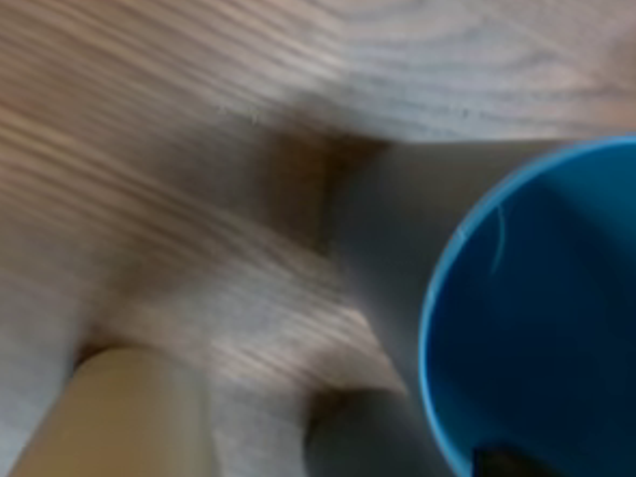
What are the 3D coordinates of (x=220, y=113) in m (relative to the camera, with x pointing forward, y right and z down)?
(0.305, -0.043, -0.055)

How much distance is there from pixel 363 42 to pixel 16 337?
0.671 feet

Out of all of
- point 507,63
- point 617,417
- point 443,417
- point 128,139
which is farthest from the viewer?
point 507,63

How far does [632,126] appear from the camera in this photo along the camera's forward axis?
34.1 centimetres

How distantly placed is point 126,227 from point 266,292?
2.77 inches

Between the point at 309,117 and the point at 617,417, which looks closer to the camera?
the point at 617,417

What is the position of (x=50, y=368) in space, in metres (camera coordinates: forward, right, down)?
(0.310, -0.123, 0.060)

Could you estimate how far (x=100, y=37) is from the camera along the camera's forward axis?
28.9cm

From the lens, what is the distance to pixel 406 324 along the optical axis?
0.545 feet

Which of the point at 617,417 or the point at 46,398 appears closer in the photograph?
the point at 617,417

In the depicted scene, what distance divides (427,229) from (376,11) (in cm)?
16.8

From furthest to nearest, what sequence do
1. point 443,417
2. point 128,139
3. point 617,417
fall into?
point 128,139
point 617,417
point 443,417

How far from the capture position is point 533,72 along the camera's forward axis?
32.8 cm

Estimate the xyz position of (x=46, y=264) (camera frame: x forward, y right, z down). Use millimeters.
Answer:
(301, -122, 12)

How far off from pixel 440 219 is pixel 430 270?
0.059 ft

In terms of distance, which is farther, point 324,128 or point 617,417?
point 324,128

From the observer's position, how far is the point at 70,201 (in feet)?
0.980

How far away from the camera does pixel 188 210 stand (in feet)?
1.015

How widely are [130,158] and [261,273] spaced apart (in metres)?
0.079

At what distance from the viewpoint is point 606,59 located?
0.334m

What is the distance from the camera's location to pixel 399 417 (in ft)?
1.042

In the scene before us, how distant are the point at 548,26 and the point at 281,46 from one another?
4.73 inches

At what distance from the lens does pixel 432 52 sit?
1.043ft
